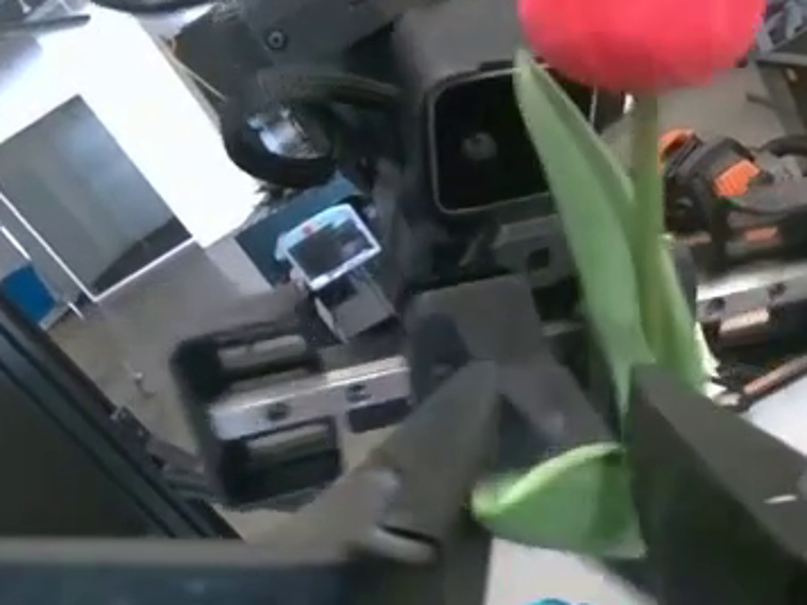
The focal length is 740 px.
Input: Which side edge of the image is the long leaf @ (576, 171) not close to, right or left?
Output: Left.
Input: Suppose a fan blew on the long leaf from the side that faces away from the centre of the picture. Which way would it get pushed, left or right?
Output: Left.
